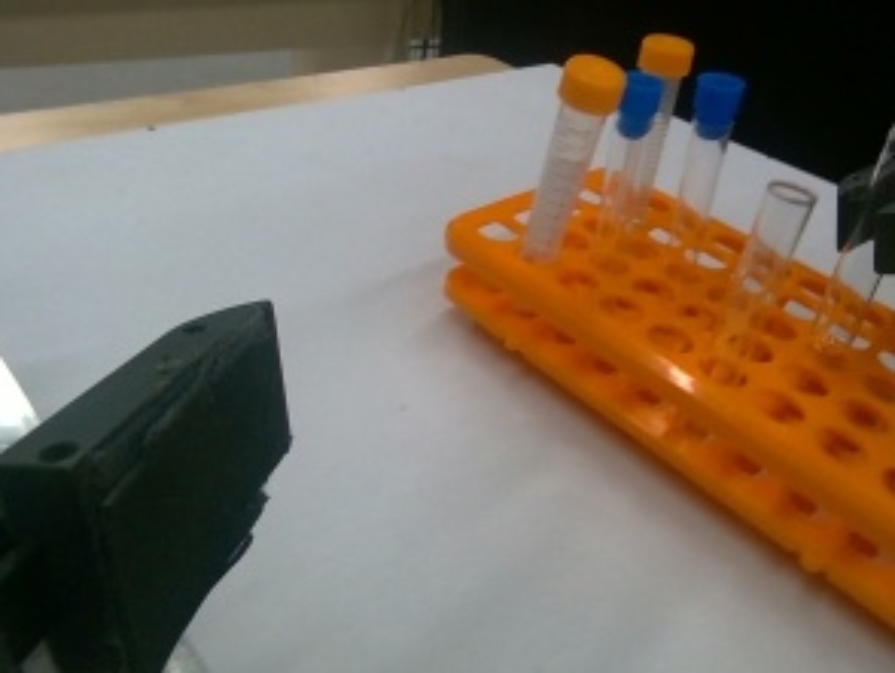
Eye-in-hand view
The orange tube rack near [793, 427] is the destination. Which way should the orange cap near [595, 77] be pushed: left or right?
Answer: right
I'm curious, is the orange cap near [595, 77] wider than 0.03m? (yes/no)
Answer: no
In screen terms, is the orange tube rack near [793, 427] up or down from the orange cap near [595, 77]?
Answer: down
